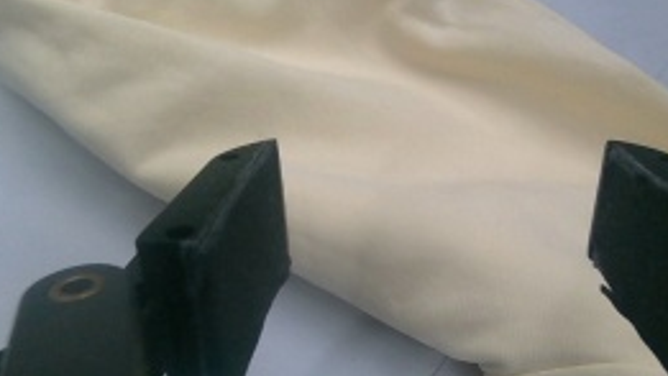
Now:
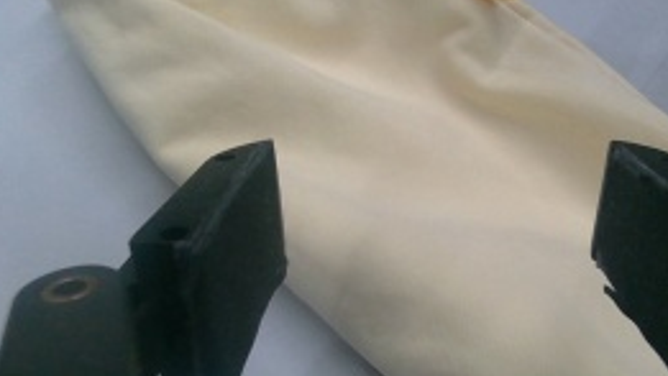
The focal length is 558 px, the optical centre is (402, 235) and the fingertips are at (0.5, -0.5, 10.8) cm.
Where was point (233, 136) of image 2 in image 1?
[211, 139]
